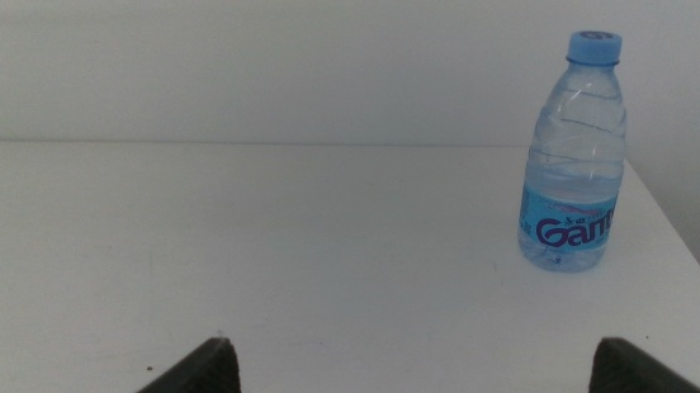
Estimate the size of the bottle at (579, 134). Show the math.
True size ≈ 16.6 cm
Opposite edges: (557, 271), (597, 32)
Apparent size = √((597 - 557)² + (271 - 32)²) = 242 px
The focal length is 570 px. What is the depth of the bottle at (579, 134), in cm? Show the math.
Distance = focal length × true size / apparent size = 570 × 16.6 / 242 = 39.1 cm
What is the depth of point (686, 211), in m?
0.659
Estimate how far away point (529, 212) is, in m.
0.417
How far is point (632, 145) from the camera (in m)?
0.621
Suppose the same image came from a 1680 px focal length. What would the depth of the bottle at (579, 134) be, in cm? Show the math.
Distance = focal length × true size / apparent size = 1680 × 16.6 / 242 = 115.2 cm
